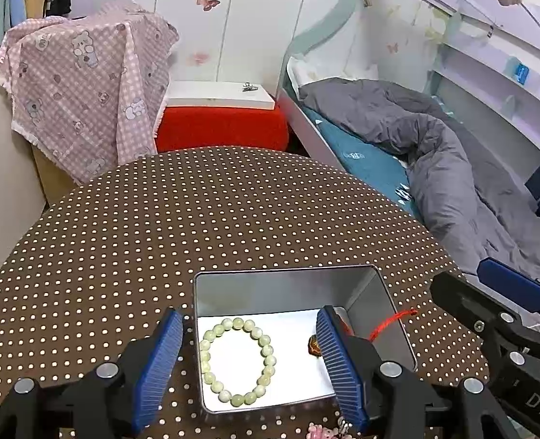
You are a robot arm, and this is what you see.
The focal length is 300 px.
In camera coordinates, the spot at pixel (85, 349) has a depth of 18.7 centimeters.
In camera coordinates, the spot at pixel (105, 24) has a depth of 66.7 centimeters.
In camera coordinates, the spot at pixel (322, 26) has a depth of 145.3 centimeters.
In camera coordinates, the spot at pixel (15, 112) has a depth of 67.2 centimeters.
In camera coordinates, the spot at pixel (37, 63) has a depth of 63.9 centimeters.
